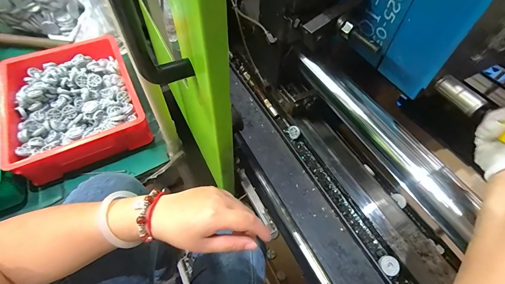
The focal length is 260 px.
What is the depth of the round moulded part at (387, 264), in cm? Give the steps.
Edge pixels: (379, 265), (399, 265)
Actual span ≈ 3.4 cm
Span in pixels = 399 - 379 = 20 px
Depth = focal length · actual span / span in pixels = 260 · 3.4 / 20 = 44.2 cm
